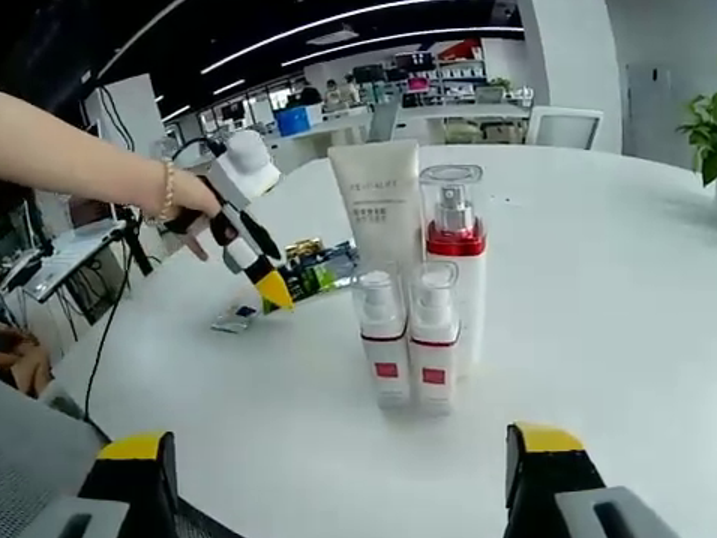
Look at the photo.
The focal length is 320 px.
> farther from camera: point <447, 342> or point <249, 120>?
point <249, 120>
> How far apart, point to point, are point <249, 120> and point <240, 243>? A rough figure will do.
5.7 m
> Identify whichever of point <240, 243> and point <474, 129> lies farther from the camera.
point <474, 129>
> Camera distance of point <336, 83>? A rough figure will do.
5.0 m
